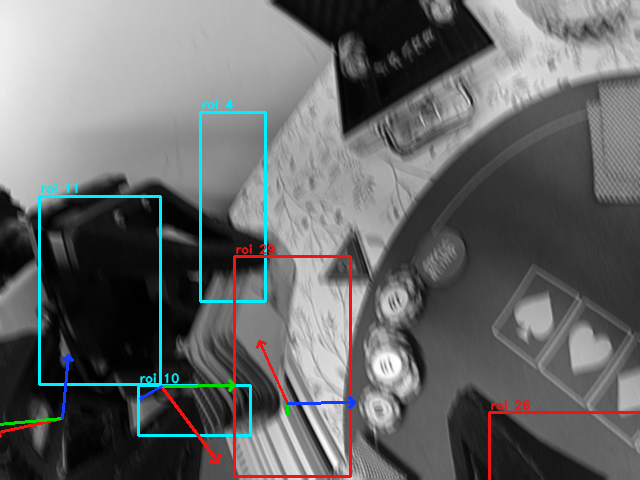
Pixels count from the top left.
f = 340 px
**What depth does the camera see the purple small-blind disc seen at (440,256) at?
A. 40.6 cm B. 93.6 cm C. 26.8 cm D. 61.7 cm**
C.

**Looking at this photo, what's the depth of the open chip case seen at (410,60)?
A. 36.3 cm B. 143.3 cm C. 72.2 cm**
A.

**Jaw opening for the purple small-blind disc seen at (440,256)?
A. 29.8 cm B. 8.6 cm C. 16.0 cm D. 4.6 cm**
D.

